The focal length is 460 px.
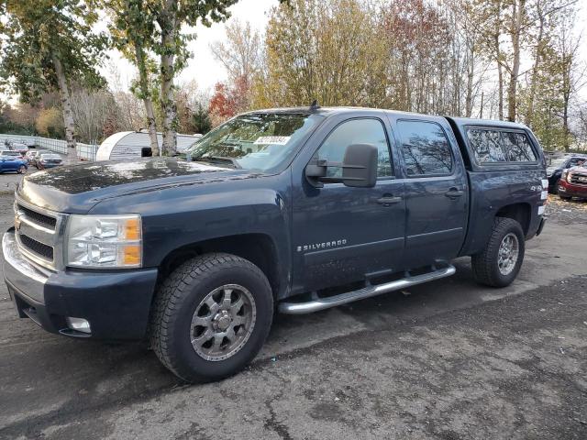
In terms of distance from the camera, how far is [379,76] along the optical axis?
1780cm

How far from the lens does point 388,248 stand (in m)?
3.99

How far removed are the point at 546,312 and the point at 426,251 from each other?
150 cm

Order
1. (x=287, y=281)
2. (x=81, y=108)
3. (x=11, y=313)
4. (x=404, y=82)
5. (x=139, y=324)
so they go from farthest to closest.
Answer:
(x=81, y=108) > (x=404, y=82) > (x=11, y=313) > (x=287, y=281) > (x=139, y=324)

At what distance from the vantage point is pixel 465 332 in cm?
408

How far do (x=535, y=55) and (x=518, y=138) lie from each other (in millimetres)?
20050

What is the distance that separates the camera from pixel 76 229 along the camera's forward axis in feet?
8.56

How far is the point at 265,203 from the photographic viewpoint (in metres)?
3.12

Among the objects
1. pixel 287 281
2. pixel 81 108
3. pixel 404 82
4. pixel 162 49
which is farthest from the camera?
pixel 81 108

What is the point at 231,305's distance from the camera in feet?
10.1

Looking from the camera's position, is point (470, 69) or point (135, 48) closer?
point (135, 48)

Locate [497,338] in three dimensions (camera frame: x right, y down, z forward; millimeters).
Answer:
(1769, 1030, 3965)

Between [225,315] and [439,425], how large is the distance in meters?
1.47

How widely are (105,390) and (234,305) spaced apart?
968mm

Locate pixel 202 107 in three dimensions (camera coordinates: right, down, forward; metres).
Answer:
(-7.99, -9.84, 40.06)

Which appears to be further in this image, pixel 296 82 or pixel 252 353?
pixel 296 82

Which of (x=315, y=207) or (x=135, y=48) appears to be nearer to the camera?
(x=315, y=207)

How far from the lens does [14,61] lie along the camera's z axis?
15.8 metres

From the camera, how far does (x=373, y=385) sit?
309 centimetres

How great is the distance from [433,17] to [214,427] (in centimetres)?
2692

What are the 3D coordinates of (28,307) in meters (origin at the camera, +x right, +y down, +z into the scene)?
(-1.67, 0.55, 2.89)

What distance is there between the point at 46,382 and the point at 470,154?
14.1 ft

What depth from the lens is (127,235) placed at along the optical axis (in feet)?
8.61
